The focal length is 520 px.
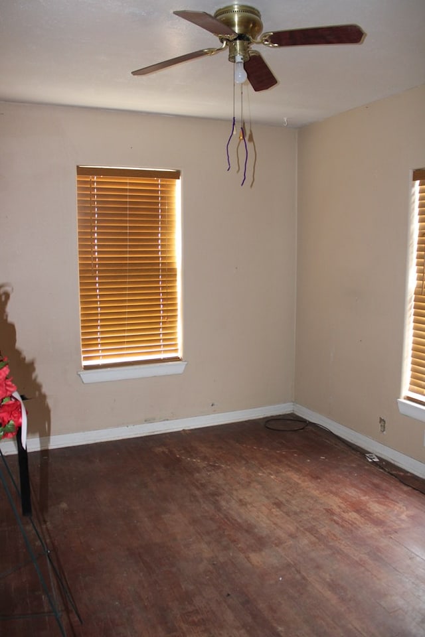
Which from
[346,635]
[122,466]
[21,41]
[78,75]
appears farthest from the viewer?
[122,466]

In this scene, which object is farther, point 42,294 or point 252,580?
point 42,294

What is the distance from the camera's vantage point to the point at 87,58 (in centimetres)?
271

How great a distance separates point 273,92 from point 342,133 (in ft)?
2.80

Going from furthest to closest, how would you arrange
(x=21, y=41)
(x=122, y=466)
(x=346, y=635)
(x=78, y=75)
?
(x=122, y=466), (x=78, y=75), (x=21, y=41), (x=346, y=635)

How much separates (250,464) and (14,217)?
2409 mm

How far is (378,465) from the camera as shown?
11.9 feet

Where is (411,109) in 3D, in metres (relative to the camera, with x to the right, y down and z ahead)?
(1.27, -1.33, 3.34)

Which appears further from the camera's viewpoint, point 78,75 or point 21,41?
point 78,75

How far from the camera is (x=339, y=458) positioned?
12.4 feet

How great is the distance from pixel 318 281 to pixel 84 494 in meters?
2.46

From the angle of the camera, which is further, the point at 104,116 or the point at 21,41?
the point at 104,116

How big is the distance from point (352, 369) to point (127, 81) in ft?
8.42

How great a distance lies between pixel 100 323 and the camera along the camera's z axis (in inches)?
160

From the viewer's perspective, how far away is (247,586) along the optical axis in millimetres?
2383

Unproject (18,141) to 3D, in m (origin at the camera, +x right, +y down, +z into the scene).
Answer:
(-1.35, -1.24, 3.66)

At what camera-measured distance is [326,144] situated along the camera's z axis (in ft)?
13.7

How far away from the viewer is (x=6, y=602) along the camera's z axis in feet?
7.47

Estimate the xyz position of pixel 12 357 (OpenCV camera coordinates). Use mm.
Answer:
(-1449, 286, 3797)

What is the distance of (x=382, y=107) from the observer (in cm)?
356

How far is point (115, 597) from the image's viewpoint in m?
2.32

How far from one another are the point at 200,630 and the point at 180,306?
8.45ft

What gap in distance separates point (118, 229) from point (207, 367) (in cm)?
136
